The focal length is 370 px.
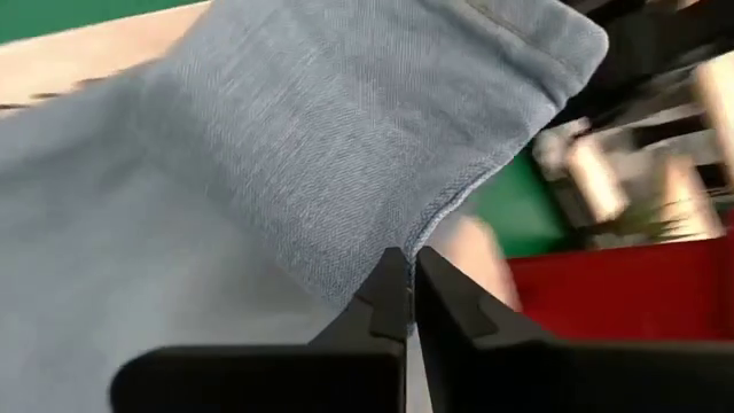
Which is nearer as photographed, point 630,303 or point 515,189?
point 630,303

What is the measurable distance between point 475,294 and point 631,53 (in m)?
0.377

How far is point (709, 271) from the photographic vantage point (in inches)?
8.89

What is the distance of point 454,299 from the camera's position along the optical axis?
0.071 metres

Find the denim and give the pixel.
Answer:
(396,189)

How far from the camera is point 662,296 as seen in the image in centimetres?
23.7

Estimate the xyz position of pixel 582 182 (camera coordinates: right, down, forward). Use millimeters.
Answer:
(279, -32, 479)

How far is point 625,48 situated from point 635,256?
0.202 metres

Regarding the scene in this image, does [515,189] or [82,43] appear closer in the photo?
[82,43]

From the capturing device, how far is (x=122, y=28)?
0.696 ft

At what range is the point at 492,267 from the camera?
0.302 metres

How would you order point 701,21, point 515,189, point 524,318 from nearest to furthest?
point 524,318
point 701,21
point 515,189

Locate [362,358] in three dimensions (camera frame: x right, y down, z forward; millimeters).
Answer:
(0, 14, 34)

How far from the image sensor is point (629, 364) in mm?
35

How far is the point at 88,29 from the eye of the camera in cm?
20.1

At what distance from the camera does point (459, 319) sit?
0.064m

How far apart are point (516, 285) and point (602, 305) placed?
0.072 metres

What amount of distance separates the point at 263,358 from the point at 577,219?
52.1 centimetres
